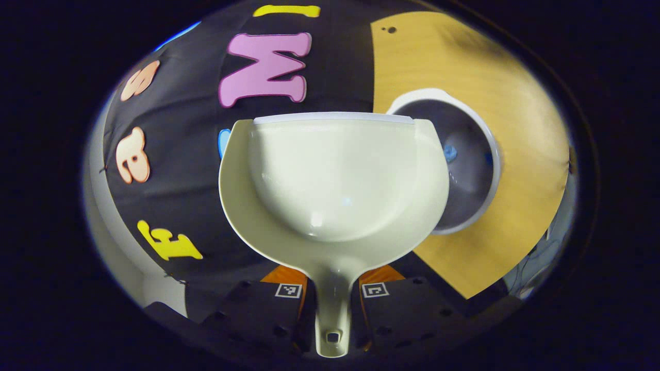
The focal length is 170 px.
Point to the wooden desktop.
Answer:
(515, 102)

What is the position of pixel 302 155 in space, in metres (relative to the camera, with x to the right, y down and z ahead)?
(-0.021, -0.030, 0.129)

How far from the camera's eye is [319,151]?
0.127 m

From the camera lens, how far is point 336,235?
129 mm

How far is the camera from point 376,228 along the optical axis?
0.410 feet

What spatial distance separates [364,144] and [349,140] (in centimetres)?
1.3

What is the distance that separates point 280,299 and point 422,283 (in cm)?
7.6

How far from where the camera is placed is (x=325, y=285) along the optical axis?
9.2 cm

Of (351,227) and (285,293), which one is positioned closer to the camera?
(285,293)

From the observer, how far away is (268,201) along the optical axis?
134 mm

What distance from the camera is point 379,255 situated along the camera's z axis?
10.0 centimetres

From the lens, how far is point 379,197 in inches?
4.98

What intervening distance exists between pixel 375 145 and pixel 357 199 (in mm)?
51

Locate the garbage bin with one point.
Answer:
[479,133]

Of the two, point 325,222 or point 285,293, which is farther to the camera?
point 325,222

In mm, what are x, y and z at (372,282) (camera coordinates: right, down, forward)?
(26, 64, 82)

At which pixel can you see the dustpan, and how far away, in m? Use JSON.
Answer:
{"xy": [335, 180], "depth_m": 0.128}

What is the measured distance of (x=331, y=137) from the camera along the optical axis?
0.124 meters
